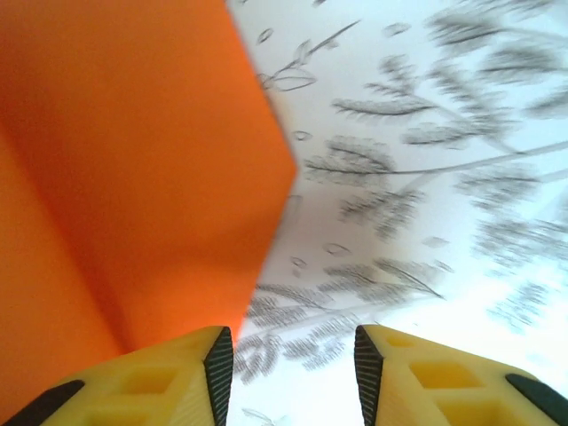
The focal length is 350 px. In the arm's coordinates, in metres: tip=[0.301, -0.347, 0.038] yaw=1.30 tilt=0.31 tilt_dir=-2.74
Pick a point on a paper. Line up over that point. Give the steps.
Paper: at (133, 177)
Spot straight below the gripper: (306, 301)
Error right in the image ≈ -0.058 m
Error up in the image ≈ 0.042 m
Image right, in the arm's axes = (cos(yaw), sin(yaw)) = (cos(1.30), sin(1.30)) = (0.267, 0.964)
Image up, in the arm's axes = (-sin(yaw), cos(yaw)) = (-0.964, 0.267)
Move = error right × image right + error up × image up = -0.058 × (0.267, 0.964) + 0.042 × (-0.964, 0.267) = (-0.056, -0.045) m
New position = tip + move = (0.301, -0.347) + (-0.056, -0.045) = (0.245, -0.392) m
Length of the move = √((-0.056)² + (-0.045)²) = 0.072 m
Lined up to begin with (within 0.02 m)? 0.072 ≥ 0.02, so no
